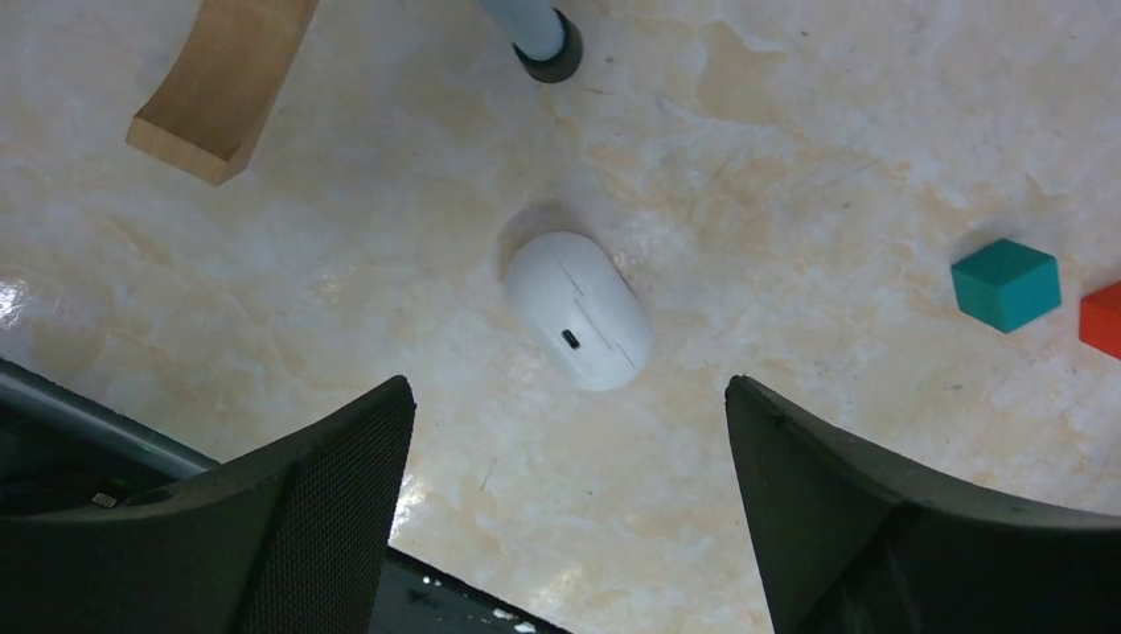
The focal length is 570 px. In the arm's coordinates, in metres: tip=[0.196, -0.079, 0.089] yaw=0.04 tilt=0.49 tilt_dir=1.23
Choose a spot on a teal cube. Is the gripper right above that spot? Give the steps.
Teal cube: pixel (1006, 278)
Spot straight below the gripper: (539, 309)
Offset right in the picture ≈ 0.186 m
Offset up in the picture ≈ 0.002 m
Picture right, in the arm's axes = (cos(yaw), sin(yaw)) = (cos(0.04), sin(0.04)) = (0.999, 0.040)
Picture up, in the arm's axes = (-sin(yaw), cos(yaw)) = (-0.040, 0.999)
Move = offset right × picture right + offset up × picture up = 0.186 × (0.999, 0.040) + 0.002 × (-0.040, 0.999) = (0.186, 0.009) m
Goal = tip + move = (0.196, -0.079) + (0.186, 0.009) = (0.382, -0.070) m
Distance to move = √(0.186² + 0.009²) = 0.186 m
Lined up (within 0.02 m)? 0.186 ≥ 0.02, so no
